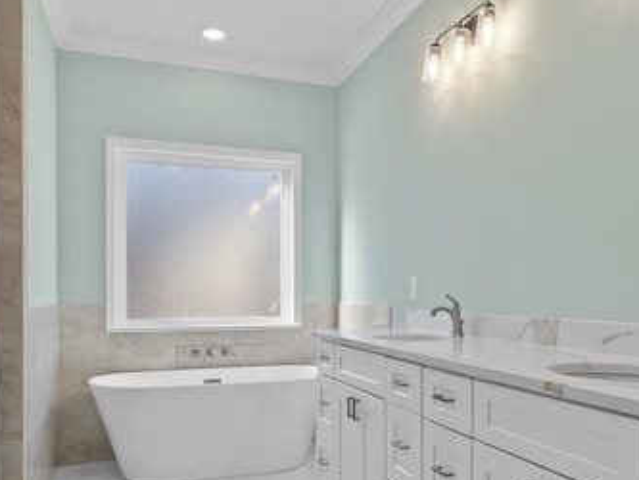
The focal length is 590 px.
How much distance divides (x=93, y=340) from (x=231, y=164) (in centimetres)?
155

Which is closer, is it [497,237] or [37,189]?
[497,237]

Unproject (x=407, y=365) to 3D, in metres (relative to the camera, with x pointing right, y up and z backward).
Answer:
(0.31, -0.43, -1.97)

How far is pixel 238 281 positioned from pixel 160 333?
68 centimetres

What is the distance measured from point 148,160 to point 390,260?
187 centimetres

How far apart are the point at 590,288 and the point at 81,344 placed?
3220mm

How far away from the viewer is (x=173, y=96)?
4.27 m

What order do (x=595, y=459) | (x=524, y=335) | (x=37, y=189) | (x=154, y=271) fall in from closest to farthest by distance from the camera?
(x=595, y=459), (x=524, y=335), (x=37, y=189), (x=154, y=271)

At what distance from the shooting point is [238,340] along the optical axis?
4232 mm

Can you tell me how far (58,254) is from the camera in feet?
13.0

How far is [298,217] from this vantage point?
4.46m

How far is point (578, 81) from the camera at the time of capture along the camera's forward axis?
2035 millimetres

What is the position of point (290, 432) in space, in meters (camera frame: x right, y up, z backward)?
(-0.17, -1.19, -3.55)

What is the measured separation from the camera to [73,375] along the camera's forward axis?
3.90m

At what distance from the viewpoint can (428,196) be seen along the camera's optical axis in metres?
3.10

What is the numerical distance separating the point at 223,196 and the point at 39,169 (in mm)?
1339

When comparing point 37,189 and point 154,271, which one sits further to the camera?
point 154,271

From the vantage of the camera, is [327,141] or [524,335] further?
[327,141]

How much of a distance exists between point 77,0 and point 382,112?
1.86m

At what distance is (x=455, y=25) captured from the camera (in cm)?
276

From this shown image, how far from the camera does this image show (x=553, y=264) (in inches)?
83.6

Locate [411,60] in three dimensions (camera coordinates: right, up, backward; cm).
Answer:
(53, 100, -335)

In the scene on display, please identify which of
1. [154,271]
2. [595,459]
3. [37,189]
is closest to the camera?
[595,459]
